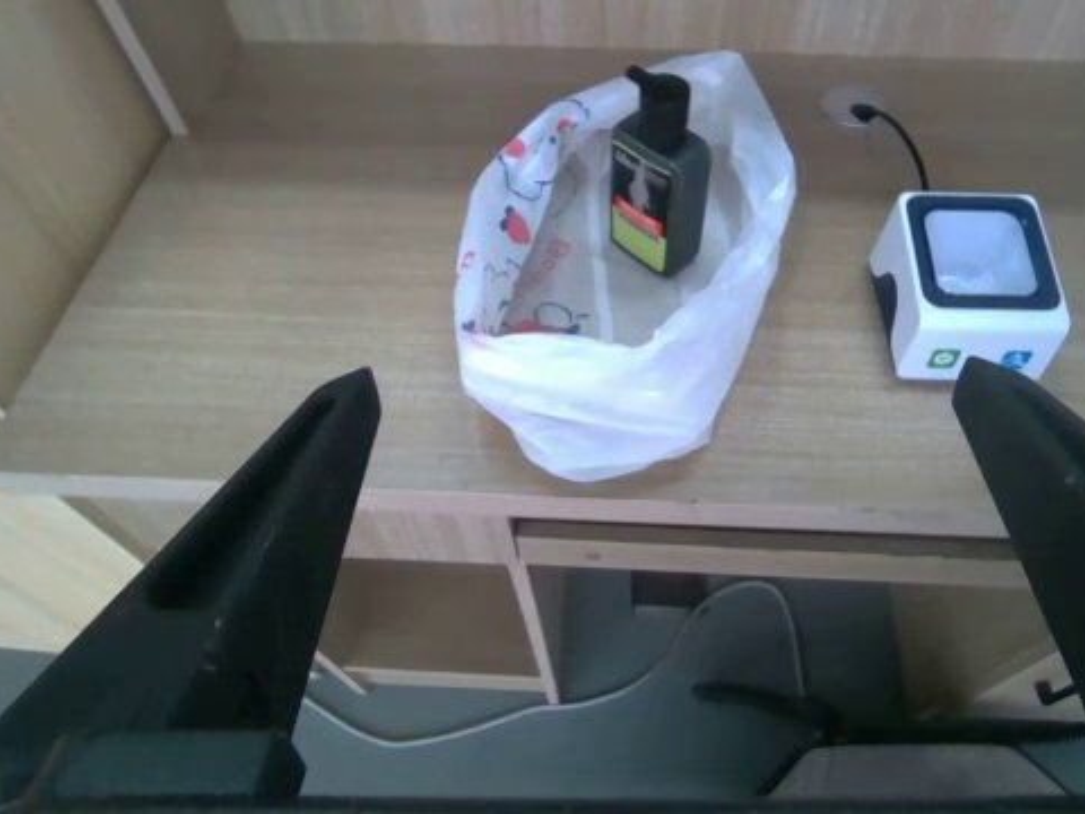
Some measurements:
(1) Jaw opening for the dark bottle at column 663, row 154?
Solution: 6.2 cm
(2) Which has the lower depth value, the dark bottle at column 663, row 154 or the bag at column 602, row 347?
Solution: the bag
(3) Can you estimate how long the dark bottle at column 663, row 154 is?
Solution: 13.2 cm
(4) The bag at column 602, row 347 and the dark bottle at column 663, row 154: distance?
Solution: 15.8 cm
